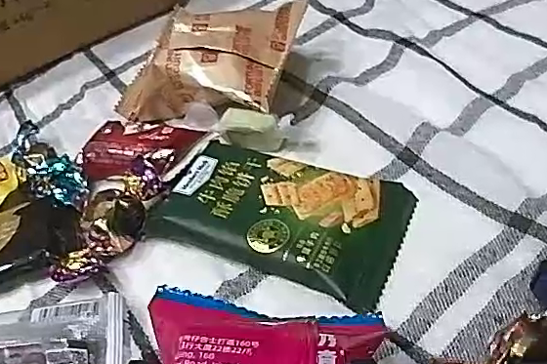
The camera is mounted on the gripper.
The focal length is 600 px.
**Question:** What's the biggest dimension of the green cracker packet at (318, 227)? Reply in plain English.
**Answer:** 8.4 centimetres or so.

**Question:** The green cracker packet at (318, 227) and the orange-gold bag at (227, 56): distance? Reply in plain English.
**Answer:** 9.1 centimetres or so.

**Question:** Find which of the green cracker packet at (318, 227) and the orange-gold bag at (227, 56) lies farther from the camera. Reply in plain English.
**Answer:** The orange-gold bag sits farther back.

